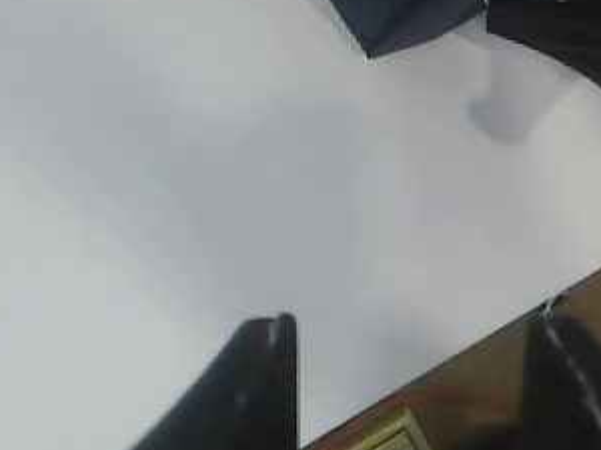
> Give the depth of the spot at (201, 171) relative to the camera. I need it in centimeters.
Depth: 46.4 cm.
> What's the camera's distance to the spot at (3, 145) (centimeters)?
The camera is 45.7 cm from the spot at (3, 145).
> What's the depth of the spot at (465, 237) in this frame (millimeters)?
It's about 472 mm away.
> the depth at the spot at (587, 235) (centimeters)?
Around 47.8 cm.
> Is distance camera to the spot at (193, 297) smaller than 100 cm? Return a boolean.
true
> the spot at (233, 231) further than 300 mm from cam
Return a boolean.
true
